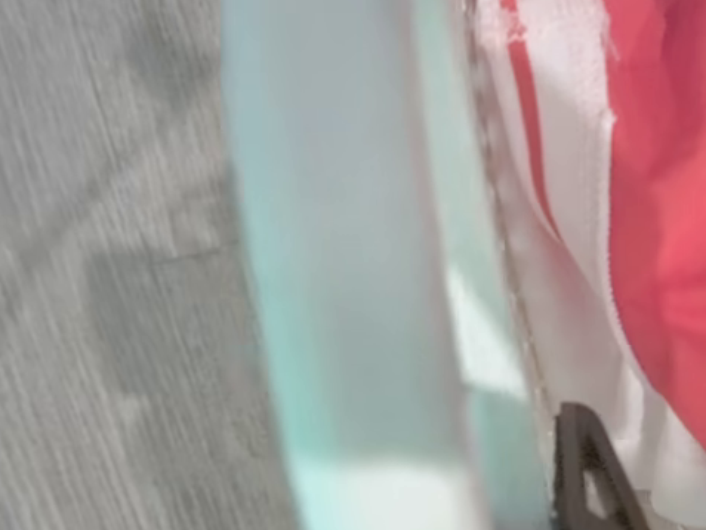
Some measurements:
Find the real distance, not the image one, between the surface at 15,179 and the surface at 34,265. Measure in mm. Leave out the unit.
26
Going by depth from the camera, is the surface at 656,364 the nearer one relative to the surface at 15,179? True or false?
True
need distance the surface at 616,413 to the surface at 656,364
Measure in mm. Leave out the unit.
19
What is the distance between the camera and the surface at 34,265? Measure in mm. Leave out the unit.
252
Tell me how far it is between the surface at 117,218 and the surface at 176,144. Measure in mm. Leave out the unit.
29
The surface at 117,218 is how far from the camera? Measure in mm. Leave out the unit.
248
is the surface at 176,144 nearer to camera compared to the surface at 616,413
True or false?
False
